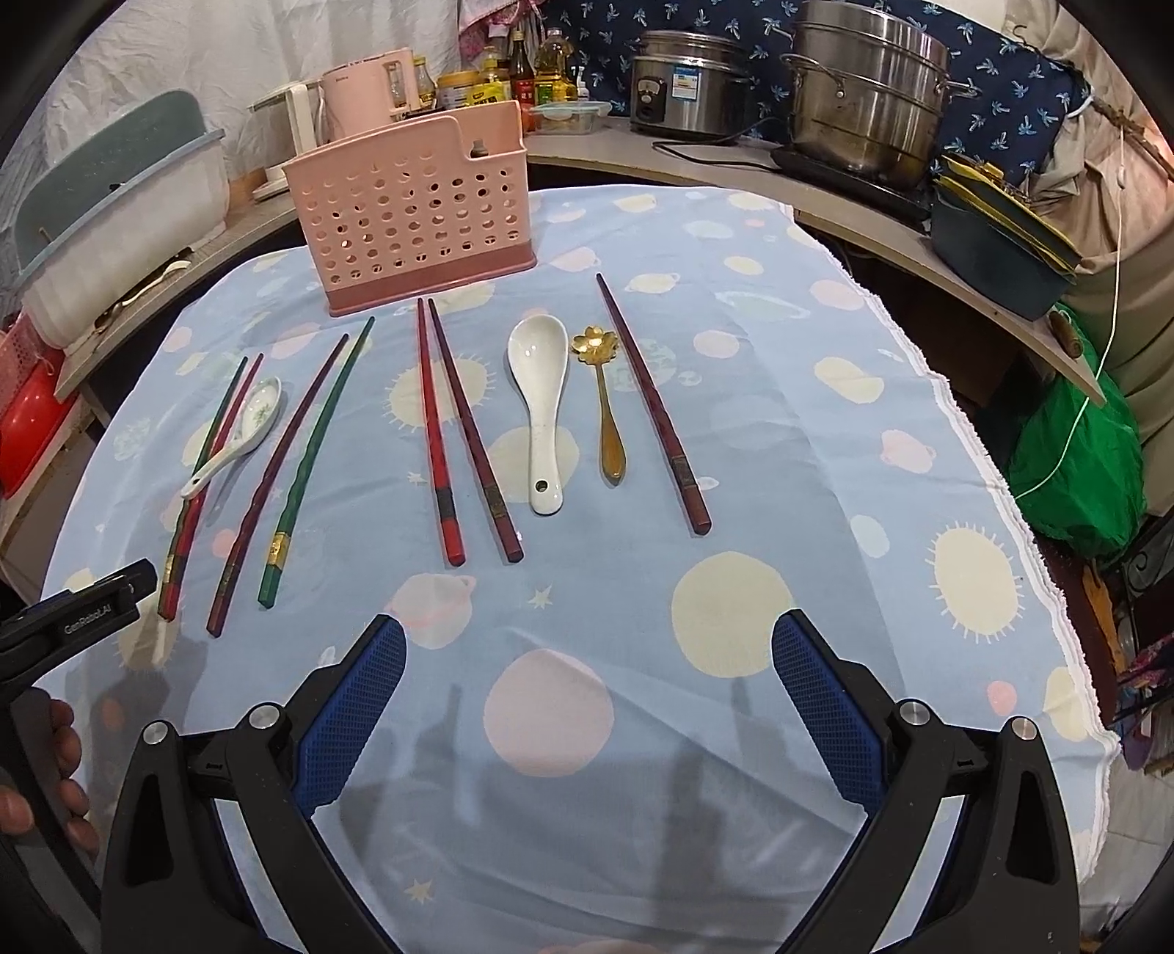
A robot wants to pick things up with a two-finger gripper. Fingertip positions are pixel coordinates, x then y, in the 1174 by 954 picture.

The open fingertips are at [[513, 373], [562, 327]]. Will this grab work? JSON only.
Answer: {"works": false, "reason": "slips"}

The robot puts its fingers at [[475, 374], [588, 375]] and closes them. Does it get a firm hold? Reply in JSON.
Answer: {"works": false, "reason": "slips"}

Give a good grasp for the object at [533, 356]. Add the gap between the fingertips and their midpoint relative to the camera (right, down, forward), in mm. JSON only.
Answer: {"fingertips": [[492, 357], [585, 343]], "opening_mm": 57, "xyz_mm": [-32, -88, 268]}

